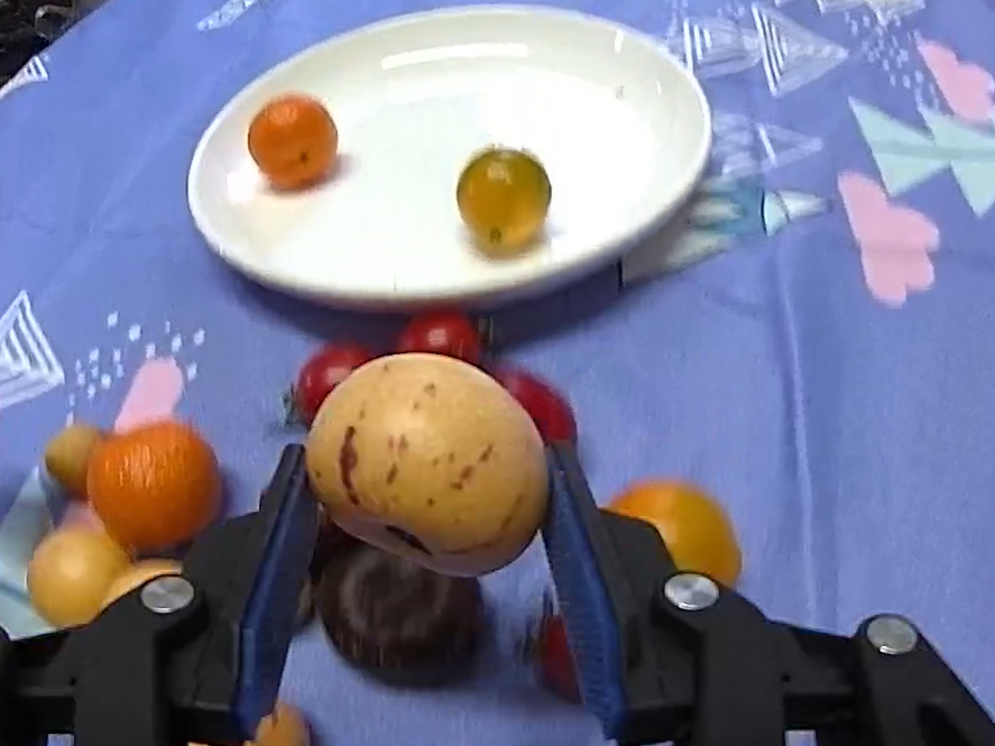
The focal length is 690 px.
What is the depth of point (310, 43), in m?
0.483
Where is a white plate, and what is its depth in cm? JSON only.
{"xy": [425, 90], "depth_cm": 39.2}
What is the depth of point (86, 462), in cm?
22.7
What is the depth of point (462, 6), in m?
0.490
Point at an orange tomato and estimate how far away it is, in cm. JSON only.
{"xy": [294, 135], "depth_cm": 31.8}
